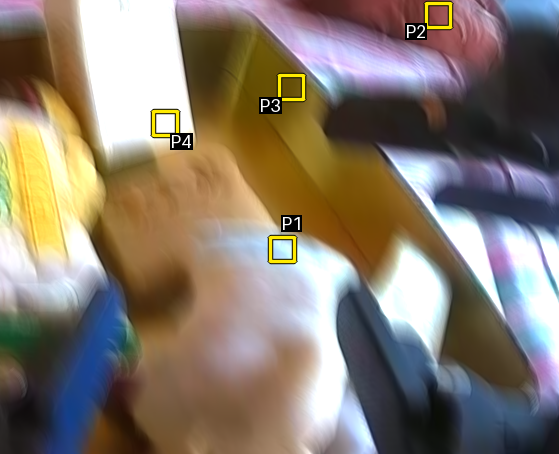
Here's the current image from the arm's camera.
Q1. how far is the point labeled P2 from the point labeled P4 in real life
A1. 34cm

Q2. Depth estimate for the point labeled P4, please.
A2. 22cm

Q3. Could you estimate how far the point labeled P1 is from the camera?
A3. 15cm

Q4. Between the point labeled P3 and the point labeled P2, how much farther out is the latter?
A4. 15cm

